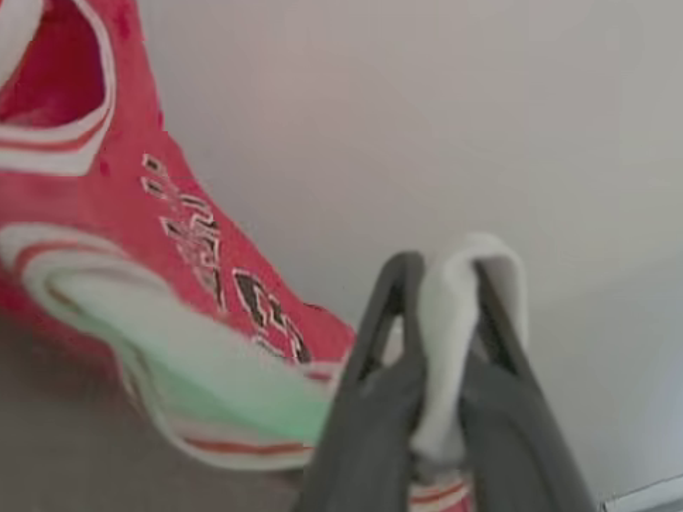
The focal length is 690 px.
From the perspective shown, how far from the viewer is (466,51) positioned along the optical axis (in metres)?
0.495

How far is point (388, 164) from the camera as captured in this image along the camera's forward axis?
0.581 m

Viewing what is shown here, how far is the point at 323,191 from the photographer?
0.601 metres

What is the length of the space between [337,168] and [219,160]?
0.308 ft

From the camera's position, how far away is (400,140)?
561 mm

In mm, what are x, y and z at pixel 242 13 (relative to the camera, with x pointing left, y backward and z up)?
(67, -461, 162)

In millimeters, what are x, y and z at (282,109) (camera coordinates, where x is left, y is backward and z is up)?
(44, -528, 111)

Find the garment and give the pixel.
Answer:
(86, 203)

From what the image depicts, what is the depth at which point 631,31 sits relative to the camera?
490 mm

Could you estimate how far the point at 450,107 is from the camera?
0.537 meters

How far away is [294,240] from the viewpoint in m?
0.647

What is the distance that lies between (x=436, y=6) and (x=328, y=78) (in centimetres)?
9.6

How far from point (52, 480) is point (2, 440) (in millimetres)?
20

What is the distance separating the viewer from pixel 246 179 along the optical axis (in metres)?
0.583

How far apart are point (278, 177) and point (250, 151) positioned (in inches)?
1.44
